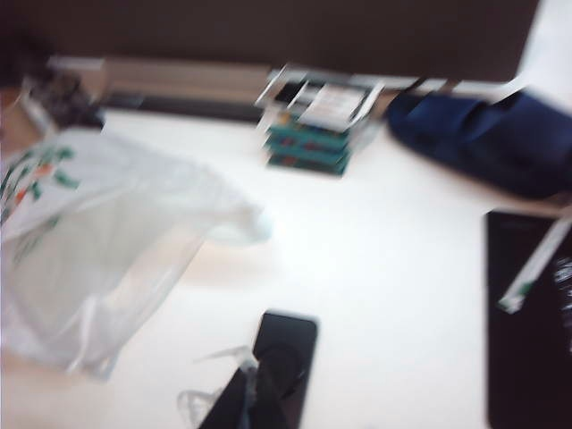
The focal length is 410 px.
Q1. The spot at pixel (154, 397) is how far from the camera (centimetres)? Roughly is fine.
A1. The spot at pixel (154, 397) sits about 47cm away.

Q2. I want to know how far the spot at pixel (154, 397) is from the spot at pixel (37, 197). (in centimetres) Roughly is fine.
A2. About 25cm.

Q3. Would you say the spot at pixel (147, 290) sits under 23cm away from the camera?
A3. no

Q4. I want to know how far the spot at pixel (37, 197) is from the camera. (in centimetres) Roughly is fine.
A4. The spot at pixel (37, 197) sits about 42cm away.

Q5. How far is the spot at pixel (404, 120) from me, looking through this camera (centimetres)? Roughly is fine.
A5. Its depth is about 63cm.

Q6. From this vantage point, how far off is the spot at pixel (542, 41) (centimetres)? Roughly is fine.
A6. 77cm.

